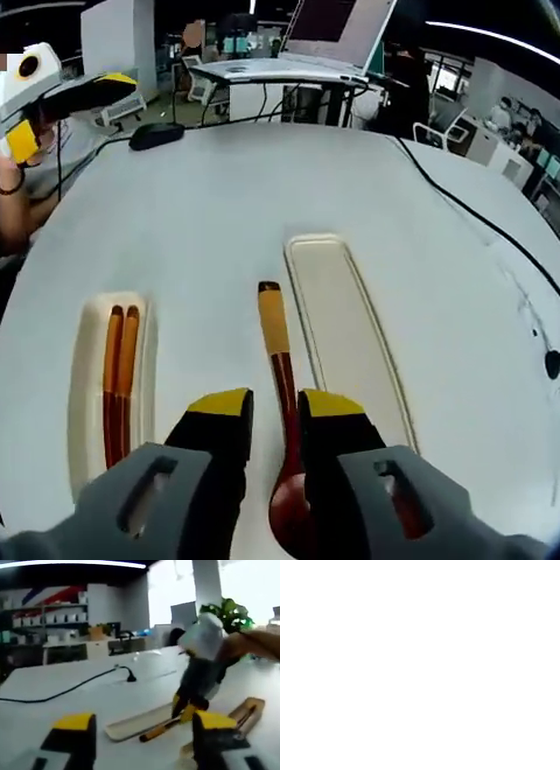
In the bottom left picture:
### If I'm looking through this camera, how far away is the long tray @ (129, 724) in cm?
34 centimetres.

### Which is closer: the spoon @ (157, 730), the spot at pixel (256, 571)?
The spoon @ (157, 730).

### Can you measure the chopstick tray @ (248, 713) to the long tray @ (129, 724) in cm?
25 centimetres.

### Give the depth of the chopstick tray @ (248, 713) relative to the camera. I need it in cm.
28 centimetres.

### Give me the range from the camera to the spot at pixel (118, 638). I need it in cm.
311 centimetres.

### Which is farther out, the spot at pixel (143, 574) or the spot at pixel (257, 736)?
The spot at pixel (143, 574).

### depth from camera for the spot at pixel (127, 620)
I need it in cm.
542 centimetres.

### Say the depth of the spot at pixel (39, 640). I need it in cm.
419 centimetres.

